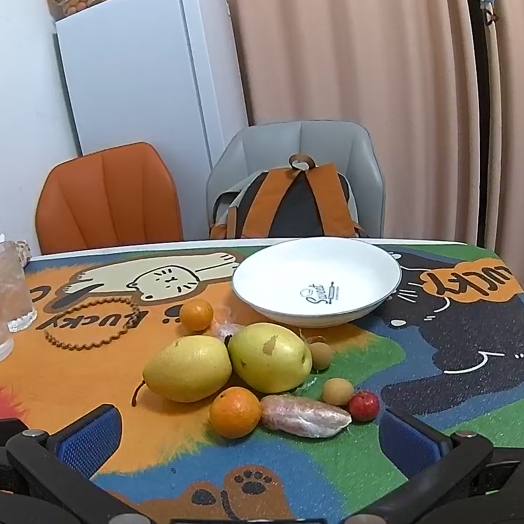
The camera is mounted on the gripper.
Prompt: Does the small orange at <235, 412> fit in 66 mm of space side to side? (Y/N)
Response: Y

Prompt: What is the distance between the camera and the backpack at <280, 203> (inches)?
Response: about 36.4 in

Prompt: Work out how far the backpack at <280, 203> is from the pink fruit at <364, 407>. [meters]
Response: about 0.691 m

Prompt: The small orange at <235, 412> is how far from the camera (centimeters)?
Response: about 32.0 cm

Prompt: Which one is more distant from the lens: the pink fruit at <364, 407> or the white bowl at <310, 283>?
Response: the white bowl

